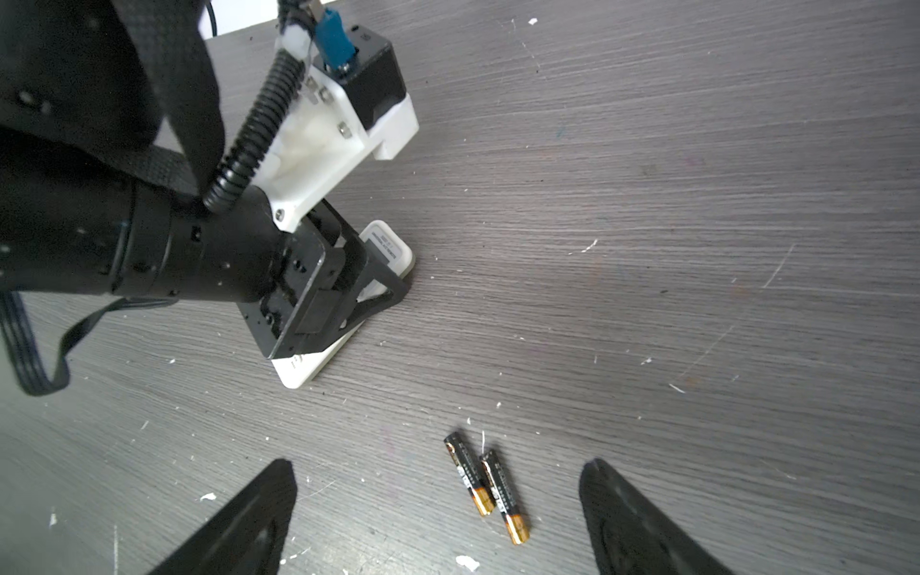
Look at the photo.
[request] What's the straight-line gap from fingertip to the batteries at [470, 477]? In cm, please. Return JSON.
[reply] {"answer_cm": 10.6}
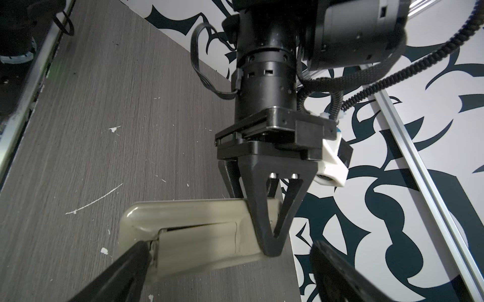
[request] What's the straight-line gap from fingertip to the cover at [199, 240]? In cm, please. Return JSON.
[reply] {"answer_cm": 3.2}
